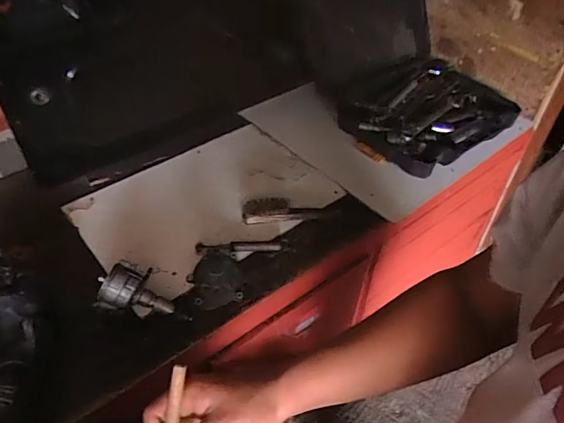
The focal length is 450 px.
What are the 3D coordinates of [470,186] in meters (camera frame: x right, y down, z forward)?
(0.505, -0.068, 1.193)

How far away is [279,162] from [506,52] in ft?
2.216

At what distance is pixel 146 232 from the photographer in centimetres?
93.3

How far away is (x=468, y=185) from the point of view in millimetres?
1183

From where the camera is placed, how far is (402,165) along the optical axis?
1.043 metres

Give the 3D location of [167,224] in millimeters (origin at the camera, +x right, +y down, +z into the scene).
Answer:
(-243, 28, 952)

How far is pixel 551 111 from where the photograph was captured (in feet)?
4.168

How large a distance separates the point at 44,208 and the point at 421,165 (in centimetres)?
84.9

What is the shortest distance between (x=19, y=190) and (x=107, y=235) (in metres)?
0.226

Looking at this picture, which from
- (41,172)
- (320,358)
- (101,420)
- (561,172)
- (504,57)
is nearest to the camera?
(561,172)

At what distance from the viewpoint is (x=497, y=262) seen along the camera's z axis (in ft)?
1.086

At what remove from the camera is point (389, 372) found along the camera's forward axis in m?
0.417

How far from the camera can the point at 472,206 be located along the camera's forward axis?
1.310 meters

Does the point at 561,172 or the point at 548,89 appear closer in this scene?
the point at 561,172

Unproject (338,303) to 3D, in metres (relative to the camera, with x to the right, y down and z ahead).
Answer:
(0.135, 0.221, 1.070)

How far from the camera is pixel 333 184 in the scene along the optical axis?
3.405ft

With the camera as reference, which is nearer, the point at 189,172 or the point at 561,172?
the point at 561,172

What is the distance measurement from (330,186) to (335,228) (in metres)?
0.120

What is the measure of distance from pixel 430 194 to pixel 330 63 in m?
0.581

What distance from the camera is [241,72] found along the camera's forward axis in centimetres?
119.1

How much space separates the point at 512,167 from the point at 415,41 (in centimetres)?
48.2

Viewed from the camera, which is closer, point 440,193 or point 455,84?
point 440,193

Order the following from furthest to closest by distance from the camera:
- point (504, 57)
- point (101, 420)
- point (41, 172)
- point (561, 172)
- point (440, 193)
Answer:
point (504, 57) > point (440, 193) > point (41, 172) > point (101, 420) > point (561, 172)
